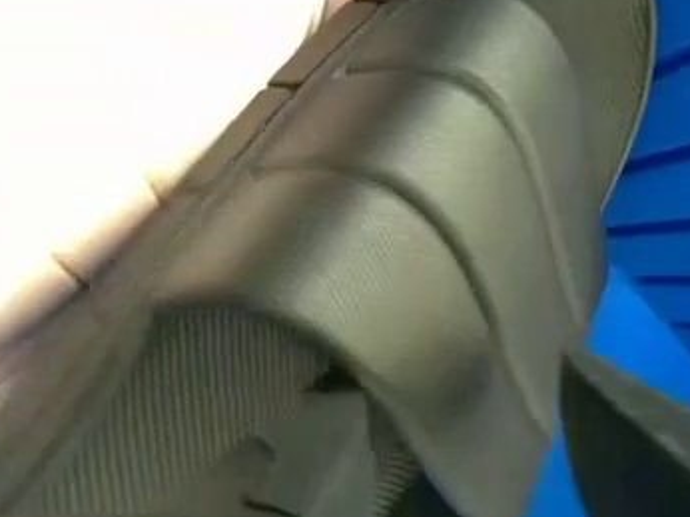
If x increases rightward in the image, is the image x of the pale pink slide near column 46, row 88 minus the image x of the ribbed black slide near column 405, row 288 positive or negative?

negative

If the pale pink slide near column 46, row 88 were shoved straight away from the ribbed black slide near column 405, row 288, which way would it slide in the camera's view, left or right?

left

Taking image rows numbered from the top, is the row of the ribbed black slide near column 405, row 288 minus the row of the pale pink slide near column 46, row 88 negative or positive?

positive

